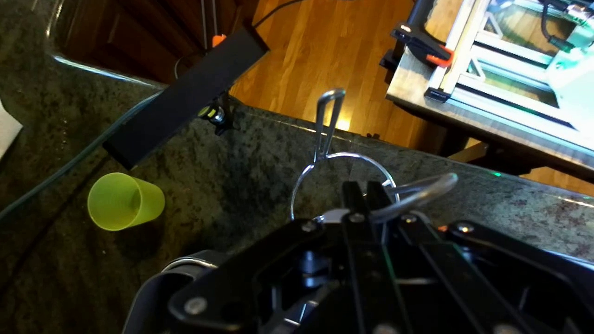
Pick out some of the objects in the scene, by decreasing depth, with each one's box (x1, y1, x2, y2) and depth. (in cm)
white paper: [0, 101, 22, 159]; 56.4 cm
aluminum frame: [429, 0, 594, 154]; 54.8 cm
black orange clamp: [394, 23, 453, 68]; 54.5 cm
yellow-green plastic cup: [87, 173, 165, 231]; 49.9 cm
black rectangular bar: [103, 26, 269, 169]; 30.1 cm

